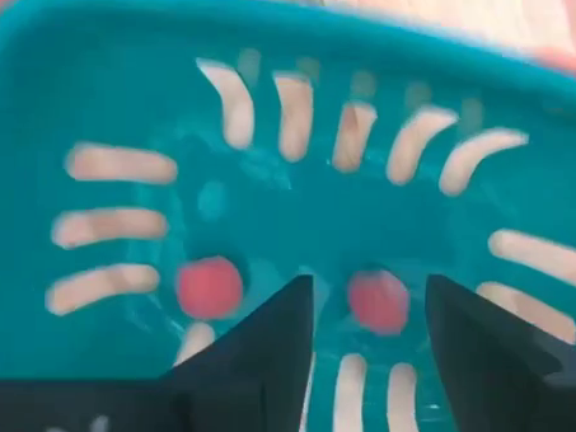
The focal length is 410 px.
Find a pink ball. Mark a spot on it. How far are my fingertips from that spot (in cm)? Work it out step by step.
Where the fingertips would meet: pixel (376, 287), depth ≈ 10.9 cm
Pink ball: pixel (207, 280), depth ≈ 19.2 cm
Forward = object depth − fingertip depth = 19.2 − 10.9 = 8.3 cm
Right of the fingertips ≈ -7.1 cm
Down from the fingertips ≈ 1.1 cm
Straight-line distance = √(forward² + right² + down²) = √(8.3² + (-7.1)² + 1.1²) = 11.0 cm
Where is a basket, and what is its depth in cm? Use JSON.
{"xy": [431, 189], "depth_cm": 19.5}
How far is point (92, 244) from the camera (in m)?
0.175
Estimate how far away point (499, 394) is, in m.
0.069
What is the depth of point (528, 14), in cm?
19.1
